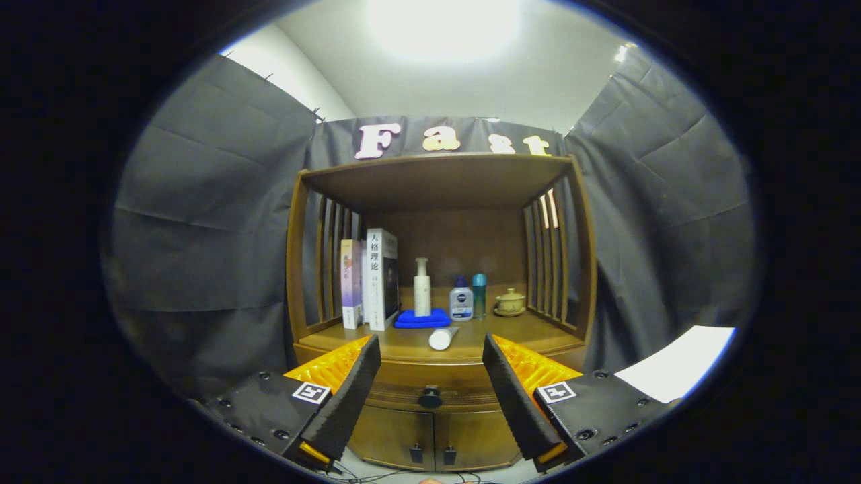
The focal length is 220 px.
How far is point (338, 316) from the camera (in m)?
0.50
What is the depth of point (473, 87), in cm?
193.0
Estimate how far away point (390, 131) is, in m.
1.31
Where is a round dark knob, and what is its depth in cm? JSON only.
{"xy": [428, 400], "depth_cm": 27.9}
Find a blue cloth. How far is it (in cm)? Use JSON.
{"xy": [438, 320], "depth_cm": 50.4}
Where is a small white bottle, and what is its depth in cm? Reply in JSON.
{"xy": [461, 293], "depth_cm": 54.7}
